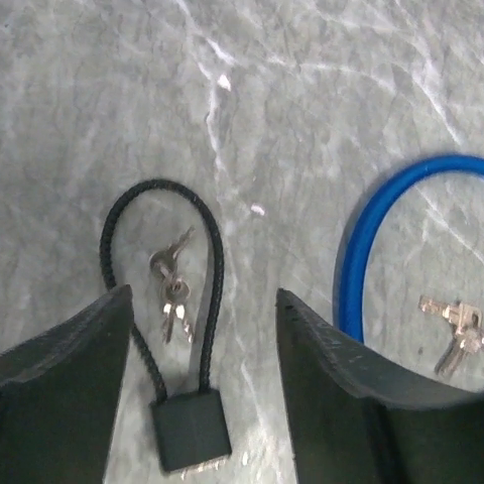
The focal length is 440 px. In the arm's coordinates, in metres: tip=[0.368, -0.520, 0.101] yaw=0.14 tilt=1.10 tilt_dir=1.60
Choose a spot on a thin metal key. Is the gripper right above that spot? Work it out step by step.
Thin metal key: at (164, 257)
Going straight down, the gripper lands at: (178, 307)
Error right in the image ≈ -0.008 m
Error up in the image ≈ 0.025 m
Image right, in the arm's axes = (cos(yaw), sin(yaw)) = (cos(0.14), sin(0.14)) = (0.990, 0.140)
Image up, in the arm's axes = (-sin(yaw), cos(yaw)) = (-0.140, 0.990)
Move = error right · image right + error up · image up = -0.008 · (0.990, 0.140) + 0.025 · (-0.140, 0.990) = (-0.011, 0.024) m
Target = tip + move = (0.368, -0.520) + (-0.011, 0.024) = (0.357, -0.496) m
Length of the move = √((-0.011)² + 0.024²) = 0.026 m
Lined up (within 0.02 m)? 0.026 ≥ 0.02, so no
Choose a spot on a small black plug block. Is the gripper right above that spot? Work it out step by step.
Small black plug block: at (192, 433)
Going straight down, the gripper lands at: (178, 307)
Error right in the image ≈ 0.006 m
Error up in the image ≈ -0.057 m
Image right, in the arm's axes = (cos(yaw), sin(yaw)) = (cos(0.14), sin(0.14)) = (0.990, 0.140)
Image up, in the arm's axes = (-sin(yaw), cos(yaw)) = (-0.140, 0.990)
Move = error right · image right + error up · image up = 0.006 · (0.990, 0.140) + (-0.057) · (-0.140, 0.990) = (0.014, -0.056) m
Target = tip + move = (0.368, -0.520) + (0.014, -0.056) = (0.382, -0.576) m
Length of the move = √(0.014² + (-0.056)²) = 0.058 m
Lined up (within 0.02 m)? 0.058 ≥ 0.02, so no
